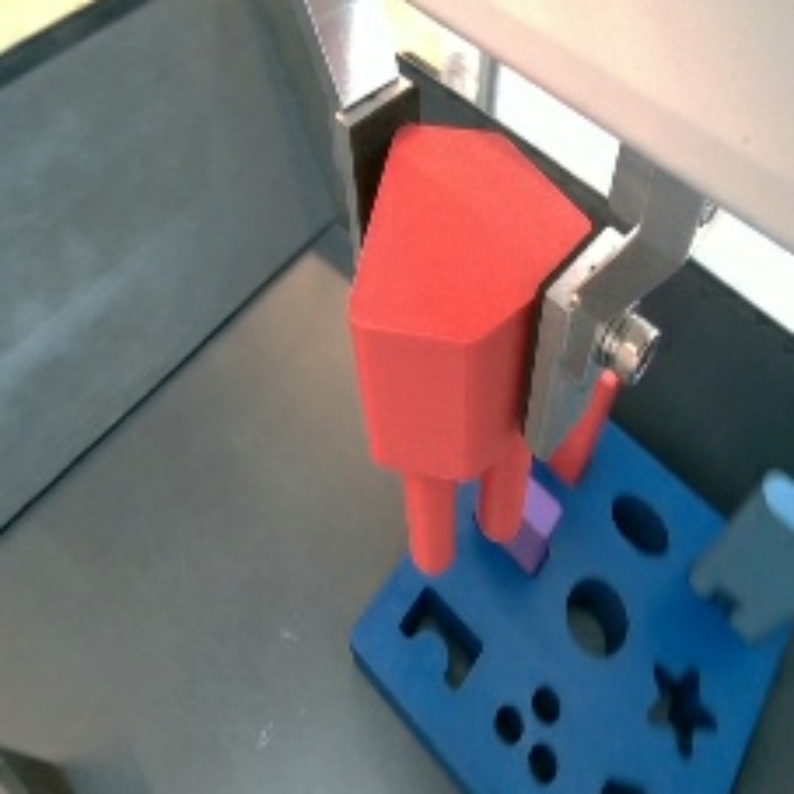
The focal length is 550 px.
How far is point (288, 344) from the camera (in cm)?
51.8
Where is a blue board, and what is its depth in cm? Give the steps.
Position in the image: (603, 711)
Opposite edges: (463, 784), (690, 592)
Size in the image = √((690 - 463)² + (784 - 592)²) = 297 px
Actual size ≈ 18.6 cm
Depth = focal length · actual size / size in the image = 550 · 18.6 / 297 = 34.4 cm
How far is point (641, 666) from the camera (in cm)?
36.1
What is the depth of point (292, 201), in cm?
55.7
